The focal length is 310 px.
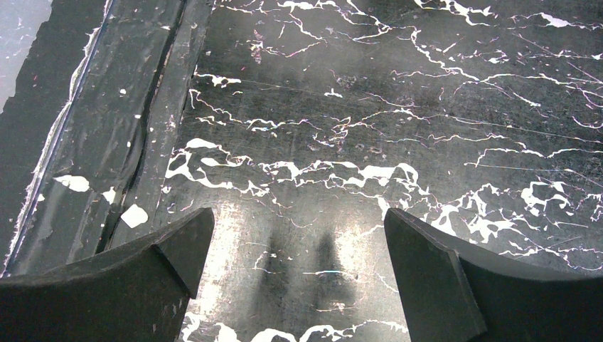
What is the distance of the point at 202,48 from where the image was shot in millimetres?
296

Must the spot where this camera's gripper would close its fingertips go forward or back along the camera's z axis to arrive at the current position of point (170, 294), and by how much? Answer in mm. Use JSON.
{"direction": "back", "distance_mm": 46}

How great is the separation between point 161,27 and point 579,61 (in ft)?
1.363

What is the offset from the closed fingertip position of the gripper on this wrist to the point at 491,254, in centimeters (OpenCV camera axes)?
(5.6, 0.4, -6.2)

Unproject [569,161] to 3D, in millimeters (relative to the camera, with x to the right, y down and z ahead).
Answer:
(243, -12, 276)

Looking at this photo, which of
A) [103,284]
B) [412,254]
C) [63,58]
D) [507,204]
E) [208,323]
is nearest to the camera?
[103,284]

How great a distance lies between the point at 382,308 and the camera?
0.795ft

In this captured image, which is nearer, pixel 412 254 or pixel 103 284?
pixel 103 284

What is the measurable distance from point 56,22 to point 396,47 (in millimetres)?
331

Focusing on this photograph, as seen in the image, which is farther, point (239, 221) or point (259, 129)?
point (259, 129)

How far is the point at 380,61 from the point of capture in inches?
11.65

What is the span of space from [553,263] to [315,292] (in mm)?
200

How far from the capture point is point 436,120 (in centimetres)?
28.3

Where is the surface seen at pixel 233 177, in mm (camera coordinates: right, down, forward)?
(-59, 3, 265)

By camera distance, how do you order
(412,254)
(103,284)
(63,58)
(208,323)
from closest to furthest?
(103,284)
(412,254)
(208,323)
(63,58)

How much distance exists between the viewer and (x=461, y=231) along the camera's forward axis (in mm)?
258

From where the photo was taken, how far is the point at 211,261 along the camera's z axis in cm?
24.8

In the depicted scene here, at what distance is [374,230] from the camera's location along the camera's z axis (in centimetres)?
25.7

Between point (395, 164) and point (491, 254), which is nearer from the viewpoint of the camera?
point (491, 254)

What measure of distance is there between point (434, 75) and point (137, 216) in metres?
0.301

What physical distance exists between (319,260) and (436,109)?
17.4 centimetres

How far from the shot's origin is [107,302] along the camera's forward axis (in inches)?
2.77

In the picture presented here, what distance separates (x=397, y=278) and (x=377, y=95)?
7.82 inches

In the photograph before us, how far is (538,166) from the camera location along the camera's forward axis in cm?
27.4

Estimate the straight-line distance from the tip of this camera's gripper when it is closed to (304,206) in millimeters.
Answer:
111

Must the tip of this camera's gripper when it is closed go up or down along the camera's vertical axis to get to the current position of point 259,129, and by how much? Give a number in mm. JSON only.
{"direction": "up", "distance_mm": 59}

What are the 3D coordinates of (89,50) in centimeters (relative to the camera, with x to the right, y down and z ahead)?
(-20.2, -11.7, 28.9)
